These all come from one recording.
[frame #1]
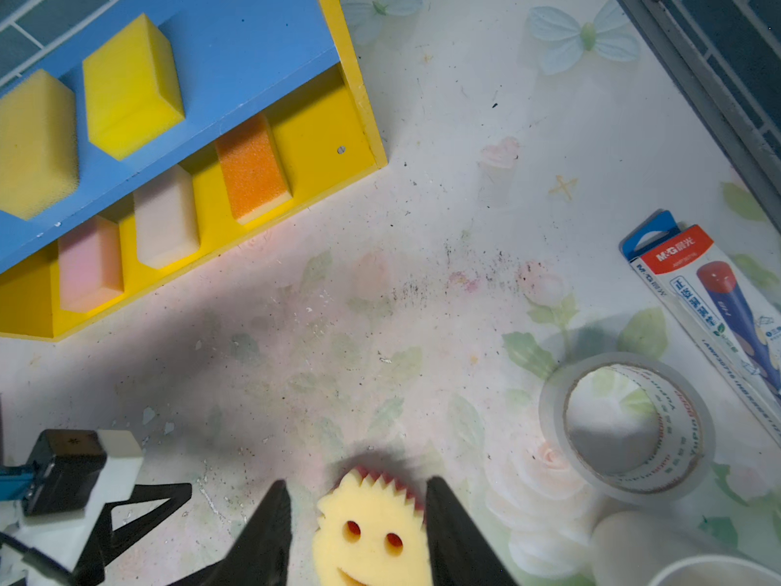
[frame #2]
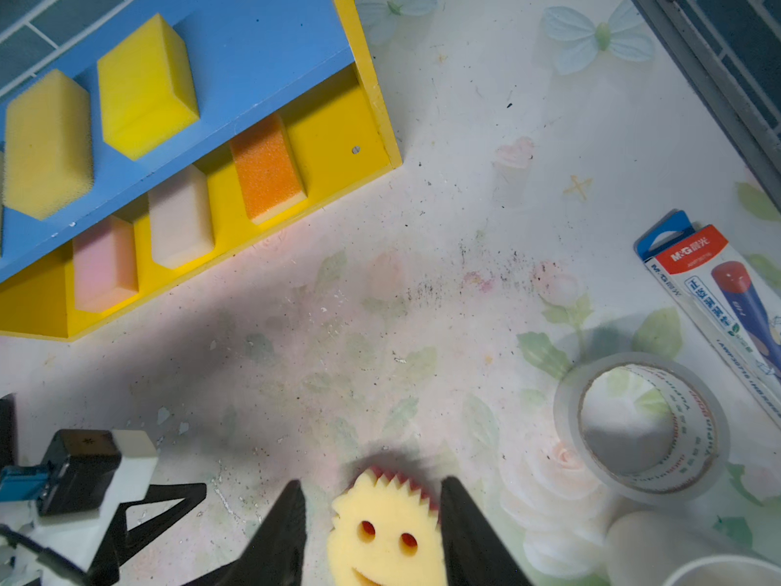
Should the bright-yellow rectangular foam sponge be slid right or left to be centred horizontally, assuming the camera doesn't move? right
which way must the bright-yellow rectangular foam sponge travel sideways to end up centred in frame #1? right
